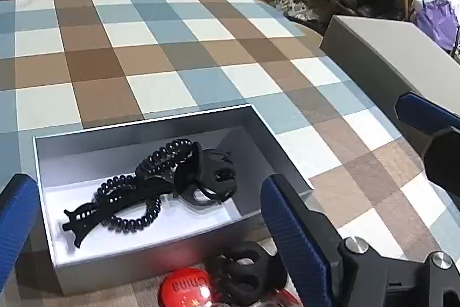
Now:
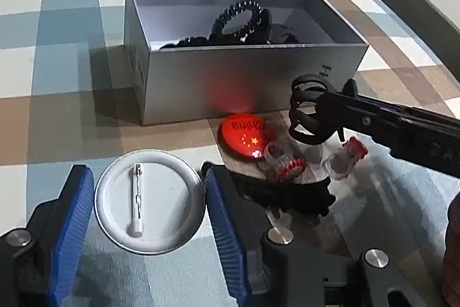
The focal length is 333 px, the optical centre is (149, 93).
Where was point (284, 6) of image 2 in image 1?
[220, 127]
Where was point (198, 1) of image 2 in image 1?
[120, 143]
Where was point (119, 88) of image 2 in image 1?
[38, 251]
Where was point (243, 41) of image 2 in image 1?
[171, 183]
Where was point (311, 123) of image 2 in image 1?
[241, 295]
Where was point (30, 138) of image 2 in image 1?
out of view
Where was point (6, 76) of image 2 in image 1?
out of view
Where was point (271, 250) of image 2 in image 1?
on the gripper
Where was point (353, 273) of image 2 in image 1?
on the gripper
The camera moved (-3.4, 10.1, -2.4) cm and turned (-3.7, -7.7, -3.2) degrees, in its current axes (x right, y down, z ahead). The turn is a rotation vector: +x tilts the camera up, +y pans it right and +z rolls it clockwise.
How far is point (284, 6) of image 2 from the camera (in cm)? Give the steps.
In image 1: (220, 127)
Lens distortion: too large to triangulate
Depth by eye ≈ 29.6 cm
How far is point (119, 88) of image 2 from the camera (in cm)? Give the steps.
In image 1: (38, 251)
Lens distortion: too large to triangulate
Depth by eye ≈ 25.5 cm
